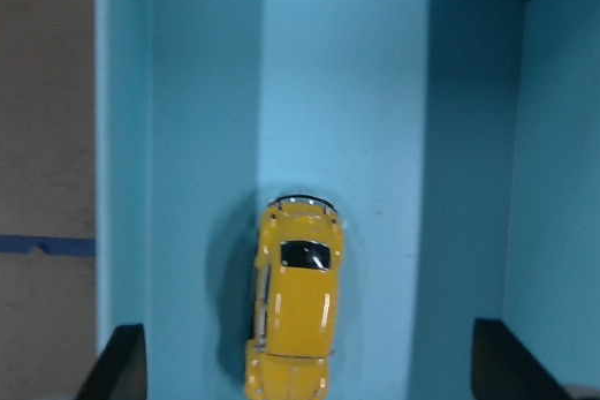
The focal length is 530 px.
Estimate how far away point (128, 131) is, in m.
0.239
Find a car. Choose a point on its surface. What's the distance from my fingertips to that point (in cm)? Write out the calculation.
Where the fingertips would meet: at (306, 337), depth ≈ 16.0 cm
Car: at (296, 317), depth ≈ 27.3 cm
Forward = object depth − fingertip depth = 27.3 − 16.0 = 11.3 cm
Right of the fingertips ≈ 0.3 cm
Down from the fingertips ≈ 3.3 cm
Distance = √(forward² + right² + down²) = √(11.3² + 0.3² + 3.3²) = 11.8 cm
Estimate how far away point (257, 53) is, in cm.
29.9
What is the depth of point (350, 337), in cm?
32.0
